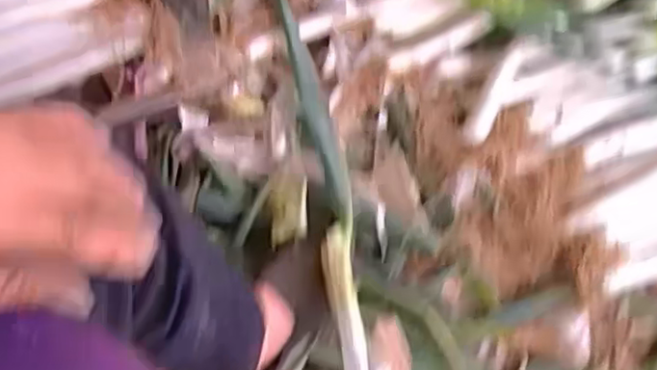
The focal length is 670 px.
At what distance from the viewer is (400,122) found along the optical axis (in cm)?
83.0

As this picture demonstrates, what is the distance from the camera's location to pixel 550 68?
2.834ft

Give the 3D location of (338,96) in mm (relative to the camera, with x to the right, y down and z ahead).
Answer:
(13, -110, 842)

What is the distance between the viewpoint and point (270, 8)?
3.005 feet

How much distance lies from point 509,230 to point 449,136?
0.136 m

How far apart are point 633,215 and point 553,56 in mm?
237

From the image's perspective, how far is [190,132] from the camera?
802 millimetres

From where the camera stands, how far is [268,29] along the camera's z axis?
0.896 m

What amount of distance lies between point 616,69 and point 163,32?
58.4 centimetres

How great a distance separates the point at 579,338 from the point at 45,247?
61.2cm

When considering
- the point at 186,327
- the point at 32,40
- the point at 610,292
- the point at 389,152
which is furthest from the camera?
the point at 389,152

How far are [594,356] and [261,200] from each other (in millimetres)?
414

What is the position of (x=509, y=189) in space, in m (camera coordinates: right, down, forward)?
(0.211, 0.005, 0.782)

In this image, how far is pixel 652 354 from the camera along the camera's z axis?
2.432ft

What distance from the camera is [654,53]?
86.1 cm

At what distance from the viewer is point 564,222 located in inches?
30.05

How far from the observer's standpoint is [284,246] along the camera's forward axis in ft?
2.397

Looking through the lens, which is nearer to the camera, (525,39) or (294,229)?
(294,229)

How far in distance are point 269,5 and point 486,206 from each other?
0.398m

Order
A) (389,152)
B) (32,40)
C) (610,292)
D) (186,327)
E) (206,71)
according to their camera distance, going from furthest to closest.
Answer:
(389,152)
(610,292)
(206,71)
(32,40)
(186,327)

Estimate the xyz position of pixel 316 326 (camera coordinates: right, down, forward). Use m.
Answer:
(-0.013, 0.151, 0.708)

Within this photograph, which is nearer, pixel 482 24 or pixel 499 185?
pixel 499 185

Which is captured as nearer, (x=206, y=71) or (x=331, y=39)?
(x=206, y=71)
